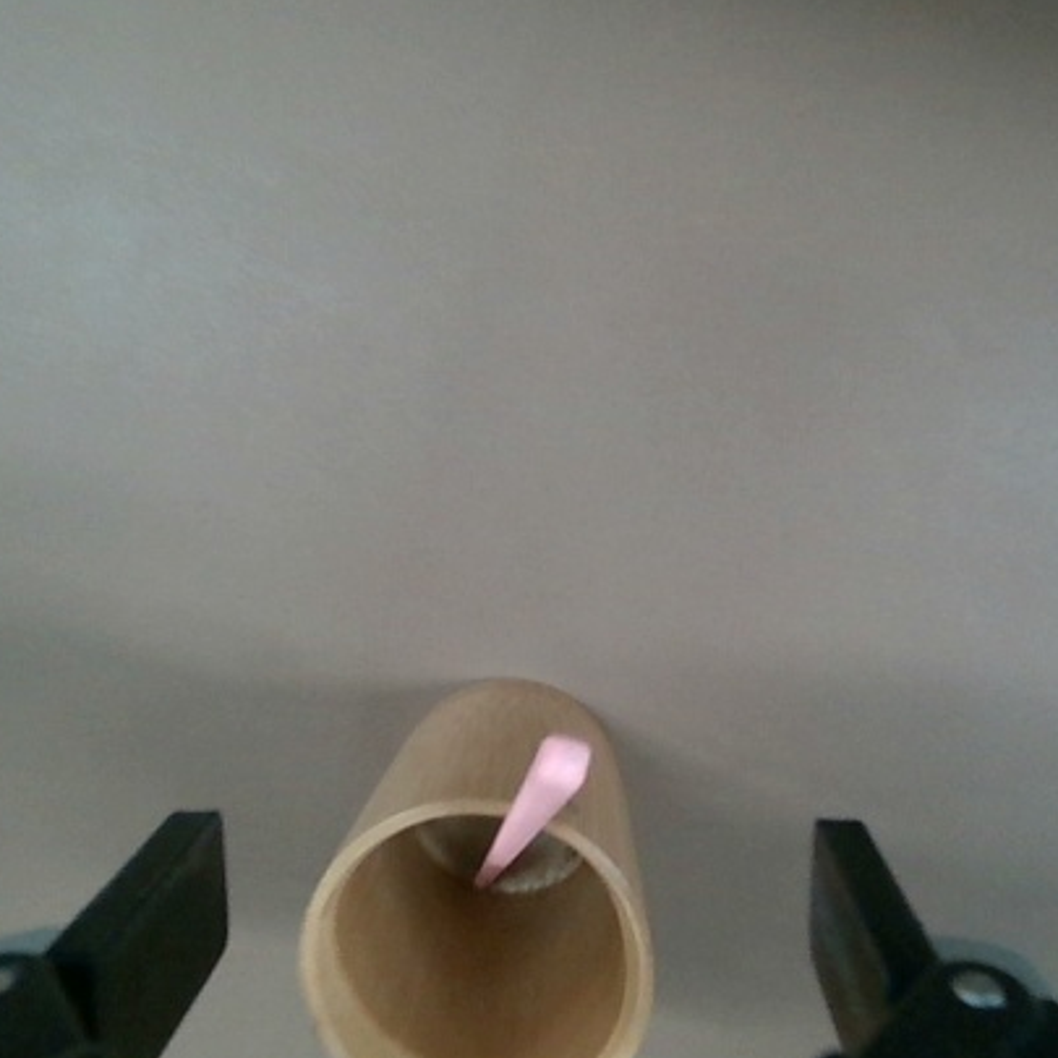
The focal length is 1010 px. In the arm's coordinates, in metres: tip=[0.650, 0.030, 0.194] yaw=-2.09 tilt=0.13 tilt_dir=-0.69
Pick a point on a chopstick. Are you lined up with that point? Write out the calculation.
Chopstick: at (536, 805)
Going straight down, the gripper lands at: (537, 750)
Offset right in the picture: about 0.000 m
Offset up in the picture: about -0.014 m
Picture right, in the arm's axes = (cos(yaw), sin(yaw)) = (cos(-2.09), sin(-2.09)) = (-0.496, -0.868)
Picture up, in the arm's axes = (-sin(yaw), cos(yaw)) = (0.868, -0.496)
Move = offset right * picture right + offset up * picture up = 0.000 * (-0.496, -0.868) + (-0.014) * (0.868, -0.496) = (-0.012, 0.007) m
Target = tip + move = (0.650, 0.030) + (-0.012, 0.007) = (0.638, 0.037) m
Distance to move = sqrt((-0.012)^2 + 0.007^2) = 0.014 m
Lined up (within 0.02 m)? 0.014 < 0.02, so yes
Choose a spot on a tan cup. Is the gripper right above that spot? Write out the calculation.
Tan cup: at (437, 970)
Going straight down, the gripper lands at: (537, 750)
Offset right in the picture: about -0.031 m
Offset up in the picture: about -0.080 m
Picture right, in the arm's axes = (cos(yaw), sin(yaw)) = (cos(-2.09), sin(-2.09)) = (-0.496, -0.868)
Picture up, in the arm's axes = (-sin(yaw), cos(yaw)) = (0.868, -0.496)
Move = offset right * picture right + offset up * picture up = -0.031 * (-0.496, -0.868) + (-0.080) * (0.868, -0.496) = (-0.054, 0.067) m
Target = tip + move = (0.650, 0.030) + (-0.054, 0.067) = (0.596, 0.097) m
Distance to move = sqrt((-0.054)^2 + 0.067^2) = 0.086 m
Lined up (within 0.02 m)? 0.086 >= 0.02, so no
